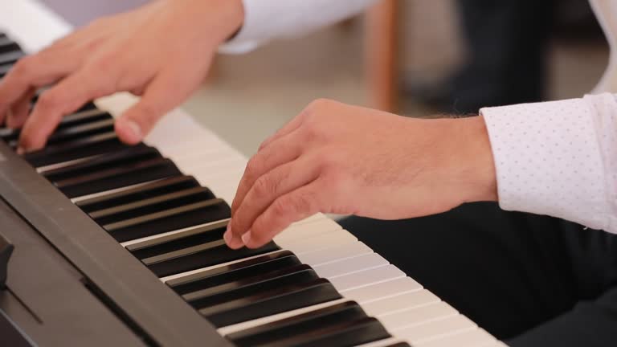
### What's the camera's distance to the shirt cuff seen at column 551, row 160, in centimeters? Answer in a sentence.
From the lens, the shirt cuff seen at column 551, row 160 is about 106.5cm away.

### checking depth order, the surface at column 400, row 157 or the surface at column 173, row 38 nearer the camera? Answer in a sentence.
Looking at the surface at column 400, row 157 and the surface at column 173, row 38, the camera sits closer to the surface at column 400, row 157.

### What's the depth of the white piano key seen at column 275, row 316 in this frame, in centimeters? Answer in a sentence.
In camera coordinates, the white piano key seen at column 275, row 316 has a depth of 99.8cm.

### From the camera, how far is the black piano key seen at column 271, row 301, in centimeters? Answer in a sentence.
The black piano key seen at column 271, row 301 appears at a camera distance of 100.9cm.

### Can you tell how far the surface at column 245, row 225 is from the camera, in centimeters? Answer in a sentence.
The picture puts the surface at column 245, row 225 at a depth of 106.5cm.

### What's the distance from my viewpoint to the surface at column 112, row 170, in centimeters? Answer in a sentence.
From the viewpoint of this photo, the surface at column 112, row 170 is 120.6cm away.

